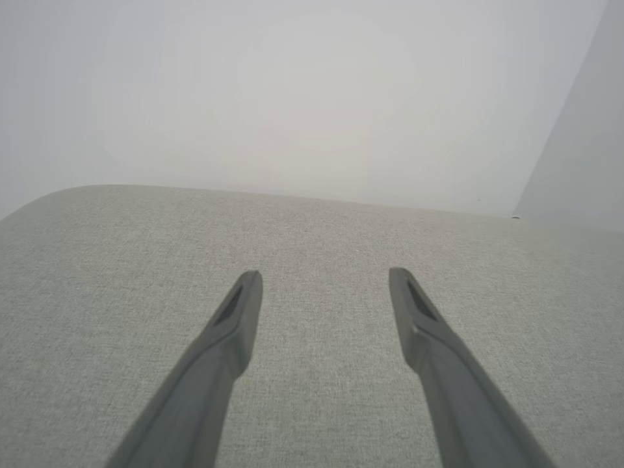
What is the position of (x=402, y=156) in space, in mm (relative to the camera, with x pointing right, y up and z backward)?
(197, 170, -680)

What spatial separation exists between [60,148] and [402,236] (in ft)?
2.249

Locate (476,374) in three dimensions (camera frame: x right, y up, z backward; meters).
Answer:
(0.033, -0.028, -0.061)

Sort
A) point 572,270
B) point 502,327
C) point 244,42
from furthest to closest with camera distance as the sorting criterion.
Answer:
point 244,42 → point 572,270 → point 502,327

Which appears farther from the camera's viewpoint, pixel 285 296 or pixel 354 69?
pixel 354 69

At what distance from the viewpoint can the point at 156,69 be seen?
1.908ft

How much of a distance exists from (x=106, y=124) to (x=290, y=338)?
1.990 feet

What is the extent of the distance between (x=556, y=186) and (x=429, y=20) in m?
0.484

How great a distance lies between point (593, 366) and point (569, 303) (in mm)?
78

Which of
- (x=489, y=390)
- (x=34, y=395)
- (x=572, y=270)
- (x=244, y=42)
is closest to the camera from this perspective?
(x=489, y=390)

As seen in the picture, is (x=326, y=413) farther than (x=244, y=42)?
No

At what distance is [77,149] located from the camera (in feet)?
2.115

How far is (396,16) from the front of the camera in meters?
0.544

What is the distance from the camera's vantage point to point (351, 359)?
248mm

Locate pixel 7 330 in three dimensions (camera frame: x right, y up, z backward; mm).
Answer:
(-240, -76, -254)

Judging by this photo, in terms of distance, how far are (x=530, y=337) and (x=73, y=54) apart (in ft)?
2.636

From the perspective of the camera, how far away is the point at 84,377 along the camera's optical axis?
22.6cm

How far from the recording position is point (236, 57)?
22.68 inches

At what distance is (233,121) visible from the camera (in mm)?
632

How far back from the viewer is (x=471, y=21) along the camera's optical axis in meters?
0.544

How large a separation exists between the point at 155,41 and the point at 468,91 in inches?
23.60

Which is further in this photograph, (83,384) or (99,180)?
(99,180)

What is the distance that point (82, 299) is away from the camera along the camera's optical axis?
0.284 m
